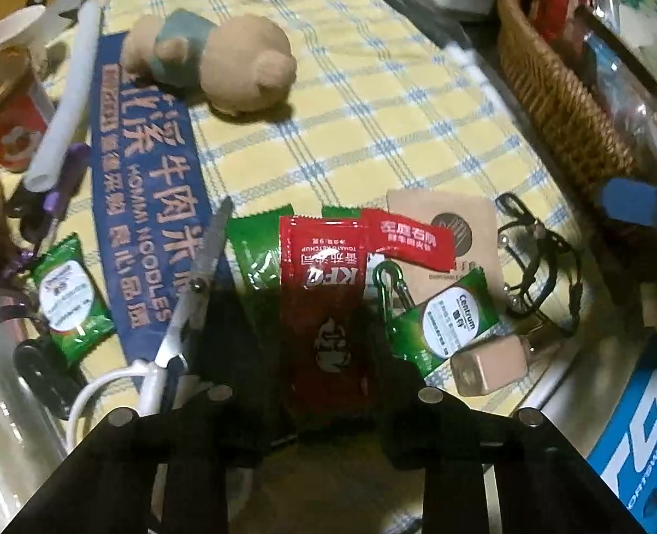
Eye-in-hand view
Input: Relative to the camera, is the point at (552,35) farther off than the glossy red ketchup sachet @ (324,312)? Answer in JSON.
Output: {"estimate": true}
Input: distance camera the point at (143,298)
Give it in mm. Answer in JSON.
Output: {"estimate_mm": 124}
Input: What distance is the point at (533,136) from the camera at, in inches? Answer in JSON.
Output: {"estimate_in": 7.7}
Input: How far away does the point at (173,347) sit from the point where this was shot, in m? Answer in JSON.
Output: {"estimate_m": 0.121}
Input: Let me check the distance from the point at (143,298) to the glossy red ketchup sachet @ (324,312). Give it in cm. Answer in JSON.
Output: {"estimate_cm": 7.4}
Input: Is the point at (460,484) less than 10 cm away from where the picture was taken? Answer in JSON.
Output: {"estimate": true}
